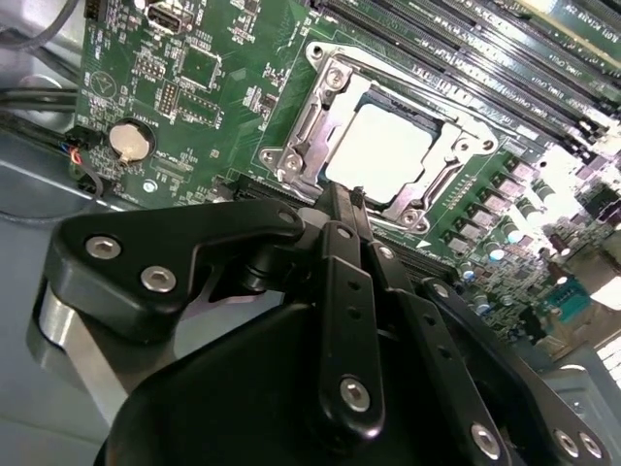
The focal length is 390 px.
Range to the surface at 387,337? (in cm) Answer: Estimated at 9.3 cm.
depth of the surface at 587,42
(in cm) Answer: 16.0 cm.
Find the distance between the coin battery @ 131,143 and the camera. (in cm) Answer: Around 19.2 cm.
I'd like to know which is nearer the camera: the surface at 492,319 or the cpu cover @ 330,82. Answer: The cpu cover @ 330,82, by the look of it.
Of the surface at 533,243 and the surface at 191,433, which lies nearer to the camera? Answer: the surface at 191,433
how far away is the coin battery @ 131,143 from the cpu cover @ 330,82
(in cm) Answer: Just about 10.4 cm.
